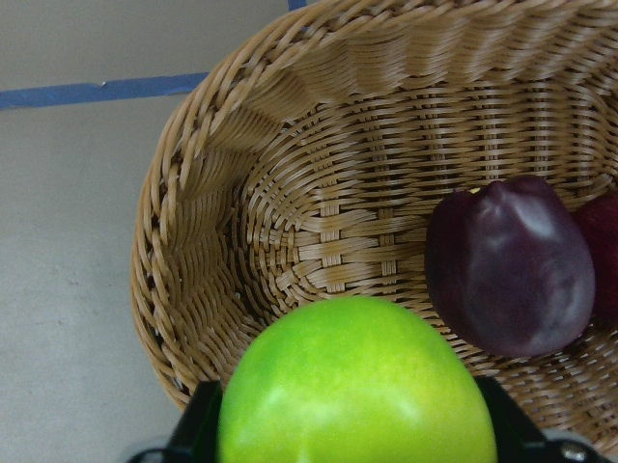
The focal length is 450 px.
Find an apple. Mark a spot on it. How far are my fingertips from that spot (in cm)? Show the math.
Where the fingertips would meet: pixel (344, 393), depth: about 16.0 cm
Apple: pixel (351, 380), depth: about 12.4 cm
Ahead = object depth - fingertip depth = 12.4 - 16.0 = -3.6 cm
Right of the fingertips: about -0.1 cm
Down from the fingertips: about -1.6 cm
Straight-line distance = sqrt(ahead^2 + right^2 + down^2) = sqrt((-3.6)^2 + (-0.1)^2 + (-1.6)^2) = 3.9 cm
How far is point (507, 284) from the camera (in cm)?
20.6
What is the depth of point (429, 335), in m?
0.14
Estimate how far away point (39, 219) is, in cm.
24.6
